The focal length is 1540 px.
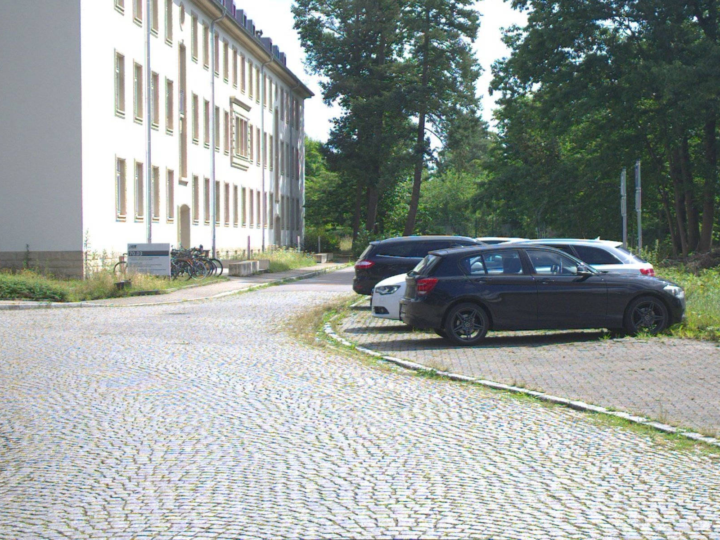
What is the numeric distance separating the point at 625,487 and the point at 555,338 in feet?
45.3

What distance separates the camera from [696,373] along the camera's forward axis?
17764mm

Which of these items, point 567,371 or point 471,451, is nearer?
point 471,451

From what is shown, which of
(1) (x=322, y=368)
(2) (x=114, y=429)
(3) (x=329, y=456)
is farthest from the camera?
(1) (x=322, y=368)

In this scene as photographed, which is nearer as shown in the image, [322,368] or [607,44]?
[322,368]

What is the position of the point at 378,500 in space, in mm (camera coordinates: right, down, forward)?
(105, 1325, 8940)

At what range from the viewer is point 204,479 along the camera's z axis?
31.9 ft

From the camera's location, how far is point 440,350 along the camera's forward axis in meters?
21.7

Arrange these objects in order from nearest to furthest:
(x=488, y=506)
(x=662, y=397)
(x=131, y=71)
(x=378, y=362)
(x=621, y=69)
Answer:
(x=488, y=506) → (x=662, y=397) → (x=378, y=362) → (x=131, y=71) → (x=621, y=69)

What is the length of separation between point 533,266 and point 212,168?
4660 centimetres

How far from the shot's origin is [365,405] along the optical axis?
14.0 meters

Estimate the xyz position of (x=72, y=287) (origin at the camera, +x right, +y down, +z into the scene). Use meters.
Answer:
(-7.28, 0.44, 39.07)

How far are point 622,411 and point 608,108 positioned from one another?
52675 millimetres

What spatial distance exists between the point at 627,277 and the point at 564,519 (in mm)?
14292

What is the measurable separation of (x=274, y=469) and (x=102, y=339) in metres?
13.3

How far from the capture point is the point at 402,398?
1470cm

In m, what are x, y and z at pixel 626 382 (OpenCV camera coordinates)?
(2.92, 1.22, 16.86)

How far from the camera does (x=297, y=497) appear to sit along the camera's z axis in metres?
9.18

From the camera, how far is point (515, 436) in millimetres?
11909

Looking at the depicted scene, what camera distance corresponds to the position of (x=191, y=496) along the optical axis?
910cm

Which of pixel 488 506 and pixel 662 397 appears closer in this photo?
pixel 488 506

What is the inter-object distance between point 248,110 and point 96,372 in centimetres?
6078

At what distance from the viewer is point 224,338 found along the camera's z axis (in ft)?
76.4
